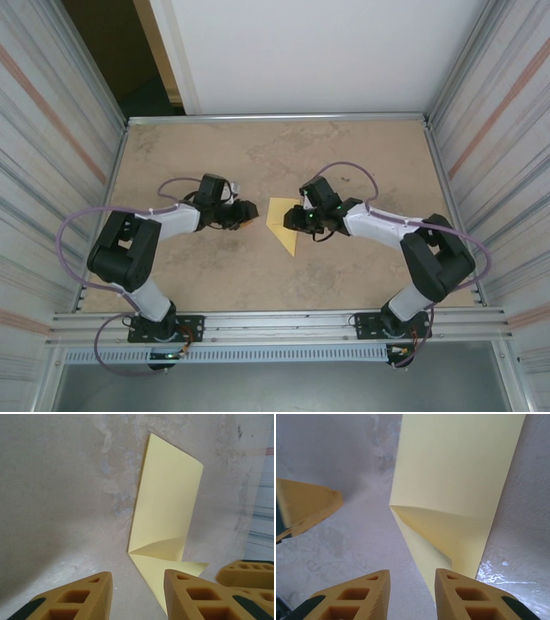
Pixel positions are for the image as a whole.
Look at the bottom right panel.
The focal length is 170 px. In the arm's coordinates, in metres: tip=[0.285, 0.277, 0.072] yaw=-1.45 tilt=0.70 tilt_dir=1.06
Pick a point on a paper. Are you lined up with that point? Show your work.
Paper: at (456, 478)
Spot straight below the gripper: (452, 552)
Gap right in the image ≈ 0.002 m
Gap up in the image ≈ 0.060 m
Image right, in the arm's axes = (cos(yaw), sin(yaw)) = (cos(-1.45), sin(-1.45)) = (0.121, -0.993)
Image up, in the arm's axes = (-sin(yaw), cos(yaw)) = (0.993, 0.121)
Move = gap right × image right + gap up × image up = 0.002 × (0.121, -0.993) + 0.060 × (0.993, 0.121) = (0.060, 0.005) m
Target = tip + move = (0.285, 0.277) + (0.060, 0.005) = (0.345, 0.282) m
Distance to move = √(0.060² + 0.005²) = 0.060 m
Lined up (within 0.02 m)? 0.060 ≥ 0.02, so no
